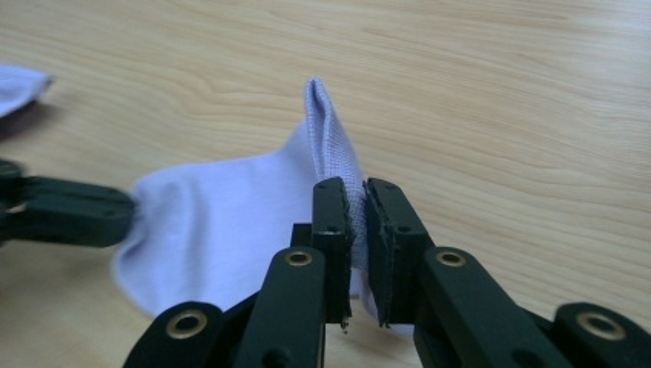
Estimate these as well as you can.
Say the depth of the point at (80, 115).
Roughly 24.0 cm.
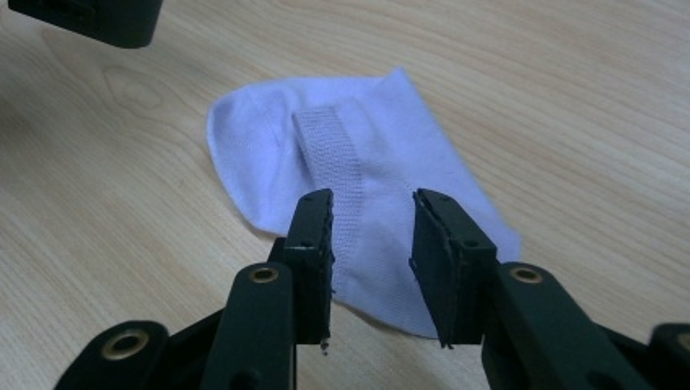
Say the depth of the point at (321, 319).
Roughly 7.3 cm.
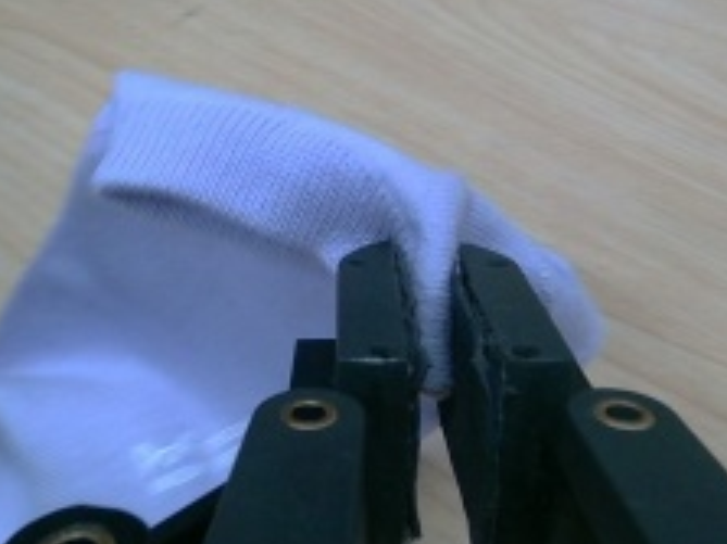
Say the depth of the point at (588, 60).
Roughly 23.3 cm.
